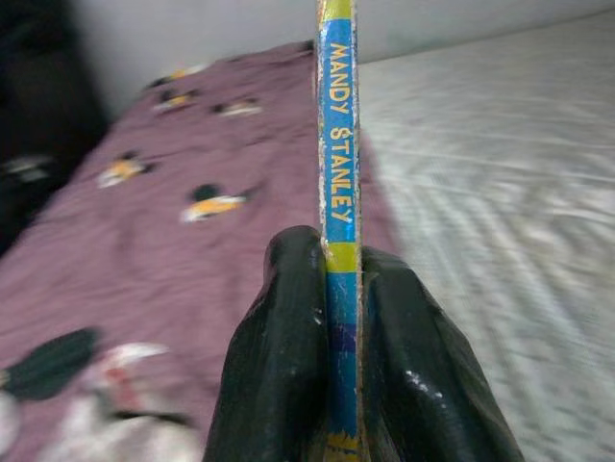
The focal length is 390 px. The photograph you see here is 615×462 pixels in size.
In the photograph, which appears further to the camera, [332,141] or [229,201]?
[229,201]

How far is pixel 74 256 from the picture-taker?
1.921 ft

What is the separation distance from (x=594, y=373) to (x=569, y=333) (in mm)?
40

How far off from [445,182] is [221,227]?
0.338 meters

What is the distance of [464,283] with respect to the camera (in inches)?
16.27

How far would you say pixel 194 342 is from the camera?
1.269 feet

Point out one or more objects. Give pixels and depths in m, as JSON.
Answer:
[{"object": "thin book", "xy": [336, 192], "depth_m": 0.084}]

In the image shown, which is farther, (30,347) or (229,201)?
(229,201)

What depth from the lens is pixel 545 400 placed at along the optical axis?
0.982ft

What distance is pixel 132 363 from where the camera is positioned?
0.915 feet

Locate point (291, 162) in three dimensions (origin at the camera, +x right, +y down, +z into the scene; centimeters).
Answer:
(-3.1, -11.7, 69.5)

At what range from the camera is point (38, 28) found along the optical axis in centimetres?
93.3

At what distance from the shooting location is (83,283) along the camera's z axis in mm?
524

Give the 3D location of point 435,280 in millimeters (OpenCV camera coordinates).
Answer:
(138, 57, 424)

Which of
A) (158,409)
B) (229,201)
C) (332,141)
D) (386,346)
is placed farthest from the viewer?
(229,201)

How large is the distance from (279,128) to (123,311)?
0.525m

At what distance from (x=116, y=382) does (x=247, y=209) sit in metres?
0.354

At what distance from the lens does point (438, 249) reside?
1.522 ft
